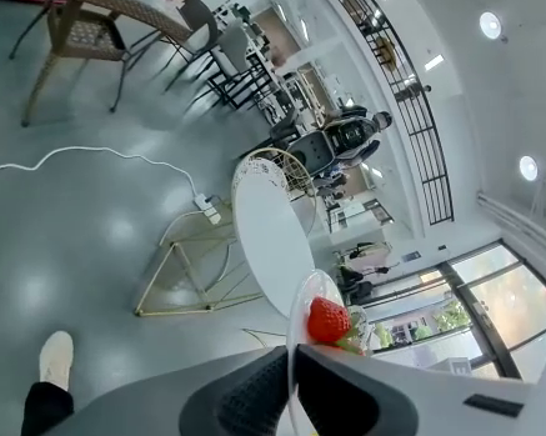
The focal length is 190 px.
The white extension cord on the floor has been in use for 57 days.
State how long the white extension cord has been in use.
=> The white extension cord has been in use for 57 days.
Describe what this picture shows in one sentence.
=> A tilted view of a bright indoor space with a grey floor shows a black gripper at a white plate holding something red and green, with tables, chairs and a person in the background.
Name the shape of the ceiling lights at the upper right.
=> Round
Let me know the depth of the point at (325, 320). A rough figure will do.
=> 0.1 m.
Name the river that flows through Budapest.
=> The Danube flows through Budapest.
